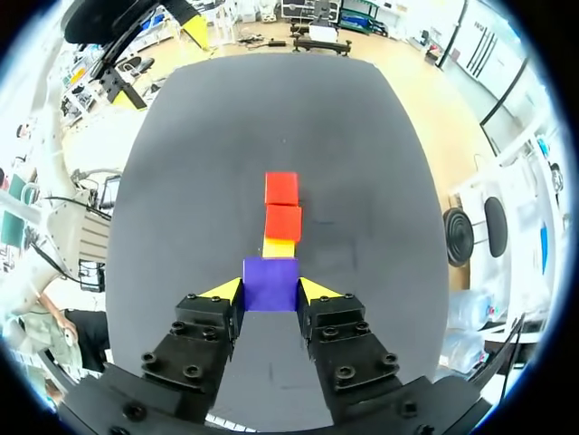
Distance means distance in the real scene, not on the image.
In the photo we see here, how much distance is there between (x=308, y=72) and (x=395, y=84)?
184.6 centimetres

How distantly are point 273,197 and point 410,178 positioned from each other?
0.957 ft

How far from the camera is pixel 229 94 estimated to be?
14.73 inches

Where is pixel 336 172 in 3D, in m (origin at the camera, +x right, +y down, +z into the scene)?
(0.099, -0.065, 0.307)

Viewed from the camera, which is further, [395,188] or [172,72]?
[172,72]

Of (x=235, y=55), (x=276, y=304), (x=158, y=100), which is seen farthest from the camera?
(x=235, y=55)

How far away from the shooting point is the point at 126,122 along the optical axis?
57.30 inches

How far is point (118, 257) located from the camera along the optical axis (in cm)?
26.8

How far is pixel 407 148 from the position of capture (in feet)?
1.051

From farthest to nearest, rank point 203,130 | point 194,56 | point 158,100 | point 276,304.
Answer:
1. point 194,56
2. point 158,100
3. point 203,130
4. point 276,304

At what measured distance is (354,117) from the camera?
344mm

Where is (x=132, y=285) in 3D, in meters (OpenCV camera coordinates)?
(-0.263, 0.135, 0.253)

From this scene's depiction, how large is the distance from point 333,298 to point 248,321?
21.2 cm

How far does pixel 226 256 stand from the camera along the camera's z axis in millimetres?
270

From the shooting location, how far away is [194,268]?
264mm

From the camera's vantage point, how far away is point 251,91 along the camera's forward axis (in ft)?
1.226

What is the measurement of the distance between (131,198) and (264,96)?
0.356m

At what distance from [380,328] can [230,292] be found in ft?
0.897

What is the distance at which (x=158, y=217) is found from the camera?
11.46 inches

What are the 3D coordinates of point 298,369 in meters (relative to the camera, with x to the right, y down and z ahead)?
(0.030, 0.236, 0.213)

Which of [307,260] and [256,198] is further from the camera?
[256,198]

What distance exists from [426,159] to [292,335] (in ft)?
1.406

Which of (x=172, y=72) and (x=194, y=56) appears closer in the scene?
(x=172, y=72)
